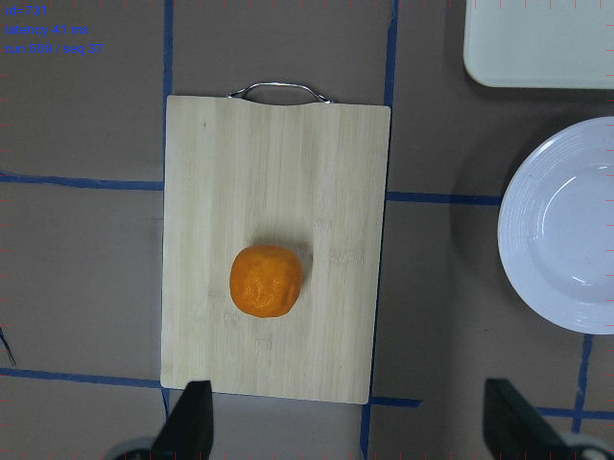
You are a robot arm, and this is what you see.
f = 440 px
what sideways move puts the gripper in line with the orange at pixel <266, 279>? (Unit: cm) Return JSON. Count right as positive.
{"right_cm": -5.5}
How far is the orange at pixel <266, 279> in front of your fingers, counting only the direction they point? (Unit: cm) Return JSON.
{"answer_cm": 27.4}
